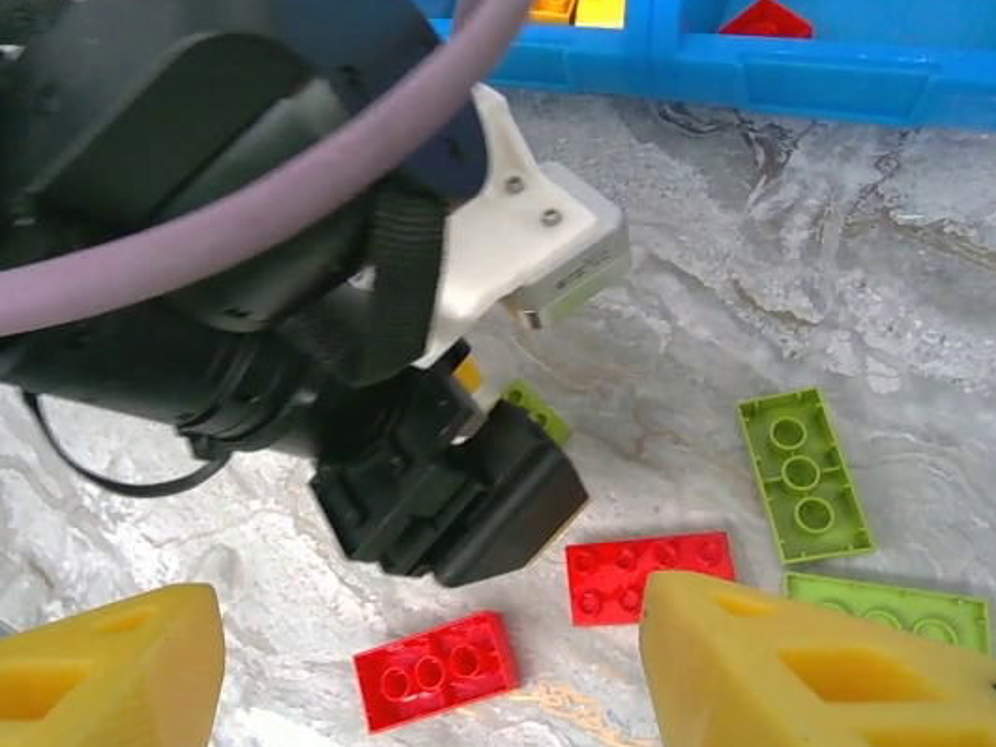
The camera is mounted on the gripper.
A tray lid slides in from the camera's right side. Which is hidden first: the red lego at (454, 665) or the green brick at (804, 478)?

the green brick

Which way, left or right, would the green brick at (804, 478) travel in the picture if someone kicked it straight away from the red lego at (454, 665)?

right

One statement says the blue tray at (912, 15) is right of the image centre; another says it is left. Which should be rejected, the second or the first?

the second

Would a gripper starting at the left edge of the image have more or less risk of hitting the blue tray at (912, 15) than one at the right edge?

less

